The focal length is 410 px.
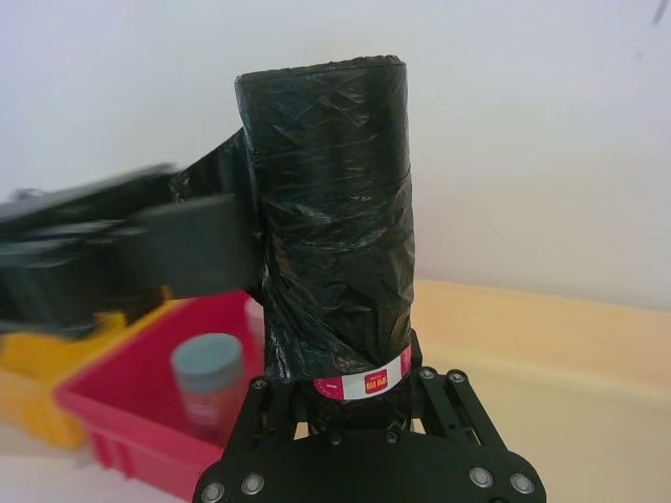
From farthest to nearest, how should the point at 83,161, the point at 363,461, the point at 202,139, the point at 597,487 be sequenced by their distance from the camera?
the point at 83,161
the point at 202,139
the point at 597,487
the point at 363,461

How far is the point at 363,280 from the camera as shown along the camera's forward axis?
4.55 inches

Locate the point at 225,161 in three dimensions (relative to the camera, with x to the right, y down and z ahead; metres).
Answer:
(-0.031, -0.025, 0.115)

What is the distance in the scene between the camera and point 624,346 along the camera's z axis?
1.229 feet

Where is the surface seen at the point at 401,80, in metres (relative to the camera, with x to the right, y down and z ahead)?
(0.016, -0.044, 0.104)

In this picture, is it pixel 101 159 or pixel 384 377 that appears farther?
pixel 101 159

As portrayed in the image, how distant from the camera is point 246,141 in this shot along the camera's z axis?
0.11 m

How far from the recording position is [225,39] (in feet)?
1.58

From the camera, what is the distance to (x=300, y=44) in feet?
1.48

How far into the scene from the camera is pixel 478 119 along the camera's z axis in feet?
1.34

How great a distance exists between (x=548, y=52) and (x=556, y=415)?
320mm

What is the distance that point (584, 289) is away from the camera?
0.43m

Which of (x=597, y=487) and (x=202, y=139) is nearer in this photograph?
(x=597, y=487)

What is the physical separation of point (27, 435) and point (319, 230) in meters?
0.39

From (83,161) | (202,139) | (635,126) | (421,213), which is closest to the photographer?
(635,126)

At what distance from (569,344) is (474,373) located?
0.306ft

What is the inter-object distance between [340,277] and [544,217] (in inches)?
14.64

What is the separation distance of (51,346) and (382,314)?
458 millimetres

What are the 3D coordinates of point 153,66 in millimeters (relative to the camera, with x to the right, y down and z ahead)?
(-238, -240, 528)

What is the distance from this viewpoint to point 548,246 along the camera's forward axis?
0.43 meters

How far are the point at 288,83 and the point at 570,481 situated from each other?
0.34 m

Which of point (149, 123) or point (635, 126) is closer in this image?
point (635, 126)

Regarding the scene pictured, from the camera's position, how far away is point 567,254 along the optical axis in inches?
16.59
